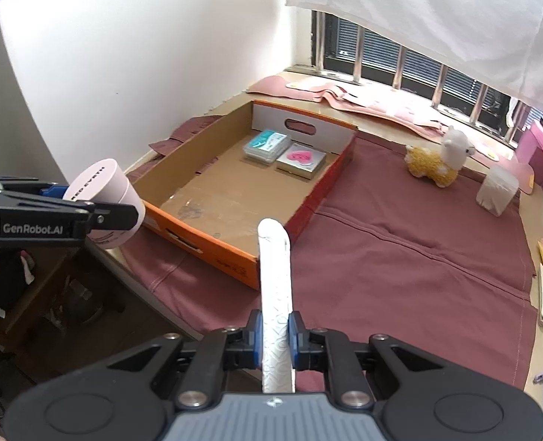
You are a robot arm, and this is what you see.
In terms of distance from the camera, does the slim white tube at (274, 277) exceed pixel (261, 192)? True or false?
false

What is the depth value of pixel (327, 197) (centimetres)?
43.1 centimetres

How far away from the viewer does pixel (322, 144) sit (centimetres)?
51.8 centimetres

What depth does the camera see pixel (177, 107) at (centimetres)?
59.0 centimetres

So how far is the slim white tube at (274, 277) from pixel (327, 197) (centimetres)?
30.0 centimetres

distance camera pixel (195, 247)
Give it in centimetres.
33.6 centimetres

